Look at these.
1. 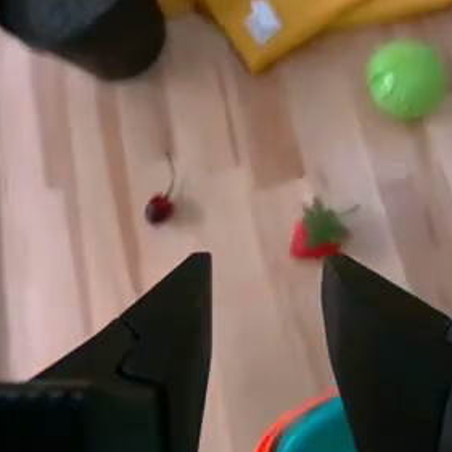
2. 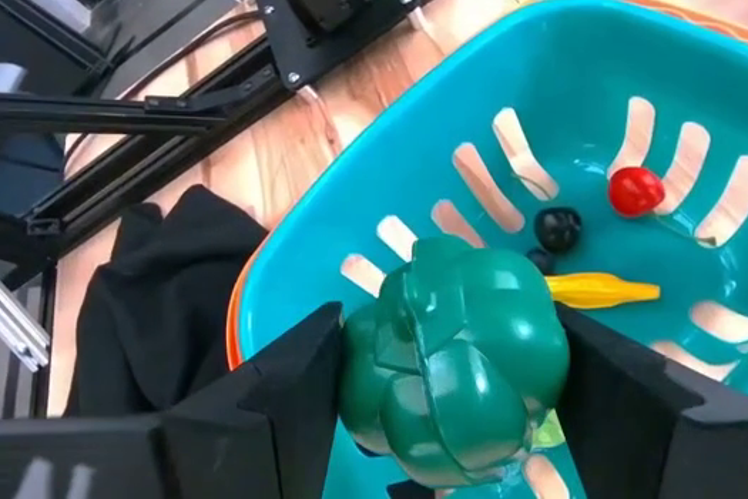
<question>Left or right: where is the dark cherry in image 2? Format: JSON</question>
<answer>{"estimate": "right"}</answer>
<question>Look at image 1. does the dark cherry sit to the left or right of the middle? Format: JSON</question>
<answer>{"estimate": "left"}</answer>
